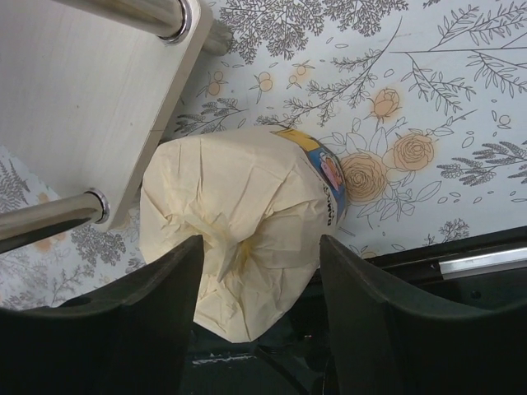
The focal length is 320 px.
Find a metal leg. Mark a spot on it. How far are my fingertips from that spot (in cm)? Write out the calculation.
Where the fingertips would meet: pixel (260, 242), depth ≈ 14.9 cm
Metal leg: pixel (28, 225), depth ≈ 21.1 cm
Ahead = object depth - fingertip depth = 21.1 - 14.9 = 6.2 cm
Right of the fingertips ≈ -15.4 cm
Down from the fingertips ≈ -0.3 cm
Total distance = √(ahead² + right² + down²) = √(6.2² + (-15.4)² + (-0.3)²) = 16.6 cm
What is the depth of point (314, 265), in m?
0.17
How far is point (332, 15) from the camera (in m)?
0.23
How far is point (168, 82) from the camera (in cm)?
21.5
